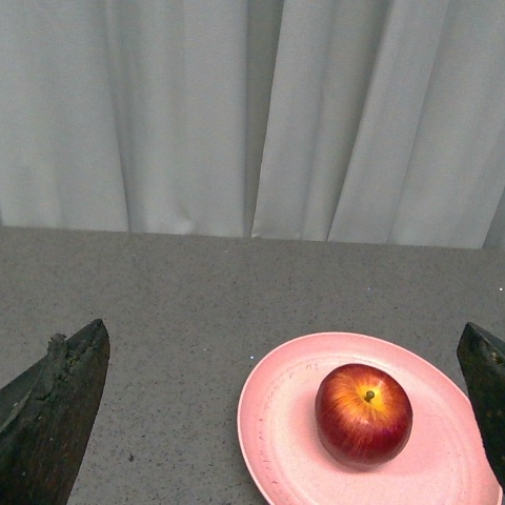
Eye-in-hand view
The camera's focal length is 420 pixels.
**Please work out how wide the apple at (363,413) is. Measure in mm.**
Somewhere near 79 millimeters.

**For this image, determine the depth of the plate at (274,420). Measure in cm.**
Maybe 40 centimeters.

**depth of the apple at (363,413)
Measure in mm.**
The apple at (363,413) sits about 334 millimeters away.

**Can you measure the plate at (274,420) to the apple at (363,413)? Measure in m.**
About 0.10 meters apart.

